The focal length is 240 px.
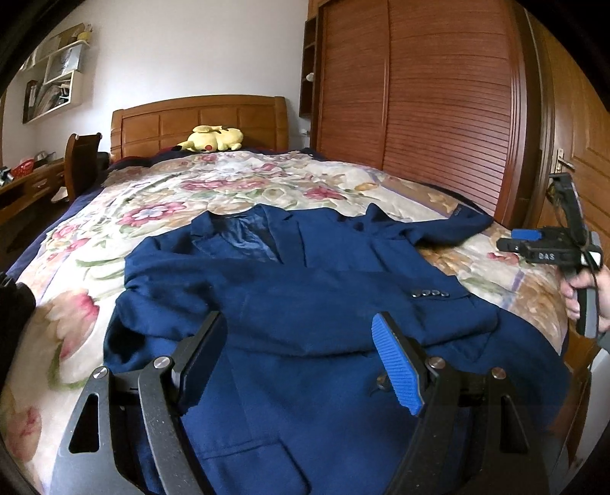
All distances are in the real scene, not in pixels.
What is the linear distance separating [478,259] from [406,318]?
0.308m

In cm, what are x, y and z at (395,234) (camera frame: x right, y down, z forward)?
(16.7, -3.6, 38.0)

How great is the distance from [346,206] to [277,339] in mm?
465

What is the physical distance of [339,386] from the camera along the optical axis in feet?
0.517

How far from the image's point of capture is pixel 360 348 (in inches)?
7.34

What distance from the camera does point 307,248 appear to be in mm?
390

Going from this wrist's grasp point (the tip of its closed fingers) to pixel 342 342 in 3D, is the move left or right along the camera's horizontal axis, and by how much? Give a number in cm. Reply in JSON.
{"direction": "right", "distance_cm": 3.8}

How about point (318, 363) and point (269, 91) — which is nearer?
point (318, 363)

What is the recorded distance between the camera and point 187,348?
0.255ft

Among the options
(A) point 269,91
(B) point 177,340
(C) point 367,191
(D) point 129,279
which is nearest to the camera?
(B) point 177,340

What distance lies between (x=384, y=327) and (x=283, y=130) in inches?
75.61

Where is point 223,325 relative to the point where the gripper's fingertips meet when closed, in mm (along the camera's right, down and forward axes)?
(-35, -2, -27)

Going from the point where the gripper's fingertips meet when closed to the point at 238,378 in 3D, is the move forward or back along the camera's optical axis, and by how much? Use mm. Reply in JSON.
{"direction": "forward", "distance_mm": 32}

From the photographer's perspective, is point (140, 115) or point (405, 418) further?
point (140, 115)

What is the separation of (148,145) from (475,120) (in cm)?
186.4

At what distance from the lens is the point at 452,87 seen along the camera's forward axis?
1.925 ft

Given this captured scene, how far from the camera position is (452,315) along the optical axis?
0.221 metres

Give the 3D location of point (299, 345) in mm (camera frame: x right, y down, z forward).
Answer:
(0, 79, 197)

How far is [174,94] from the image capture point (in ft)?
4.135

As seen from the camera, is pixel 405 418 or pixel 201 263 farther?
pixel 201 263

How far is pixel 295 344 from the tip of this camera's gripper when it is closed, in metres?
0.081

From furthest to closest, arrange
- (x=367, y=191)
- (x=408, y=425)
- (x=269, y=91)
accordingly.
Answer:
1. (x=269, y=91)
2. (x=367, y=191)
3. (x=408, y=425)

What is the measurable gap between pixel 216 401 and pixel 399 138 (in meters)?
1.145

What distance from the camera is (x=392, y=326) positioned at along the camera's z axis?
9.2 centimetres

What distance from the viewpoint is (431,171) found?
824 millimetres

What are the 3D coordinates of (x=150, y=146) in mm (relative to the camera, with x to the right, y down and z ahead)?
(-1043, -774, 1287)

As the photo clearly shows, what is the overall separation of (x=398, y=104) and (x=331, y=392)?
116.1 cm
